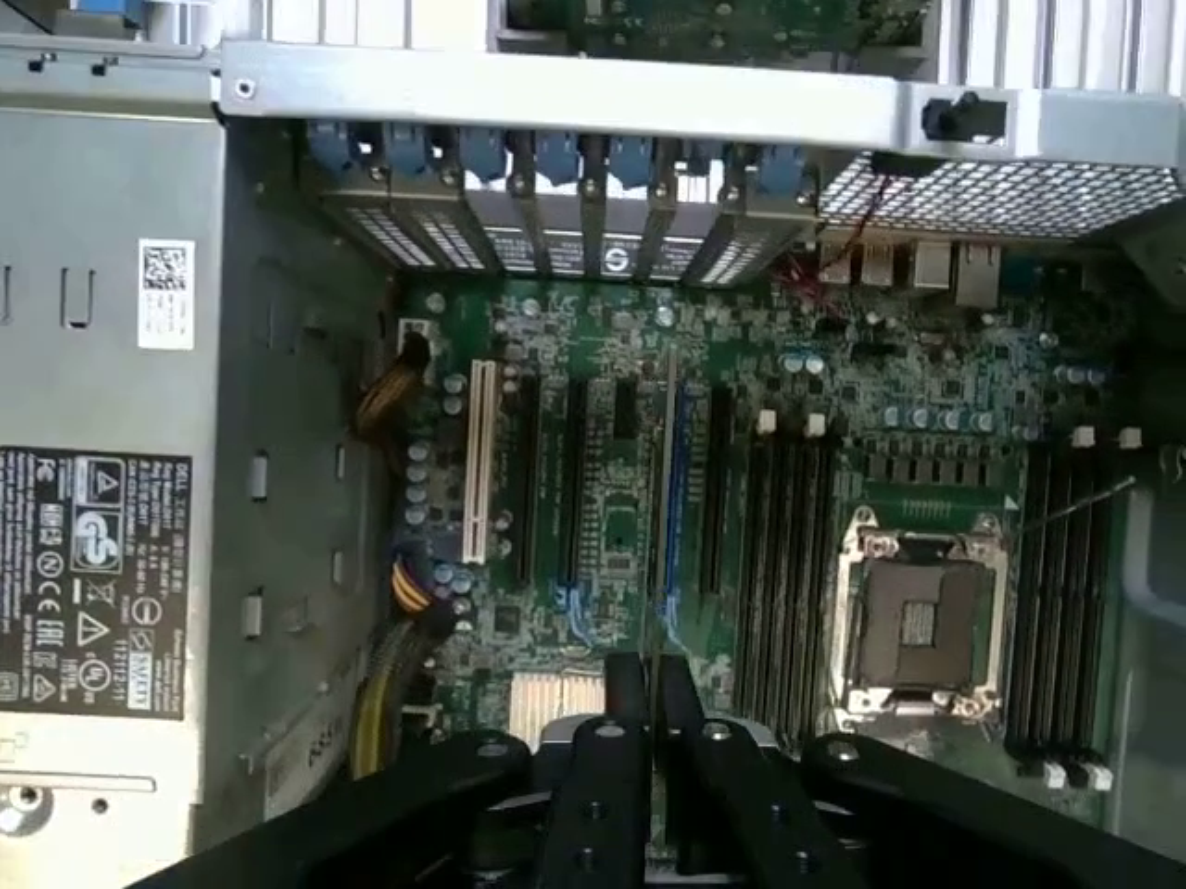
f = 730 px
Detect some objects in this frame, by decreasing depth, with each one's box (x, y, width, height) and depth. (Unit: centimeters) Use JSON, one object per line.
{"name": "black RAM slot", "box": [1006, 444, 45, 314], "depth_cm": 32.3}
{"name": "black RAM slot", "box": [754, 437, 47, 293], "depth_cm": 32.3}
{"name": "green computer motherboard", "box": [395, 254, 737, 566], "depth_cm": 32.2}
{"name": "black RAM slot", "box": [786, 441, 48, 307], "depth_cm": 32.1}
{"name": "black RAM slot", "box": [1051, 450, 44, 302], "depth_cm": 32.1}
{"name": "green circuit board", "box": [397, 256, 730, 564], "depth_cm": 32.1}
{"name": "black RAM slot", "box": [558, 380, 31, 207], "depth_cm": 32.0}
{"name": "black RAM slot", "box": [775, 441, 39, 300], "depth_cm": 32.0}
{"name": "black RAM slot", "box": [736, 437, 39, 282], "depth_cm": 32.0}
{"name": "black RAM slot", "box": [1030, 457, 43, 293], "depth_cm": 31.9}
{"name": "black RAM slot", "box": [1071, 459, 43, 295], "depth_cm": 31.9}
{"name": "black RAM slot", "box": [515, 376, 26, 209], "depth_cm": 31.7}
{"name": "black RAM slot", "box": [699, 385, 35, 215], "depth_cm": 31.3}
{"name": "white expansion slot", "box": [461, 361, 39, 204], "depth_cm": 30.5}
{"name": "yellow black cable bundle", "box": [391, 556, 43, 61], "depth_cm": 28.6}
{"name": "yellow black cable bundle", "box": [354, 332, 76, 114], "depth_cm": 25.4}
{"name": "yellow black cable bundle", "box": [348, 598, 108, 182], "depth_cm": 24.1}

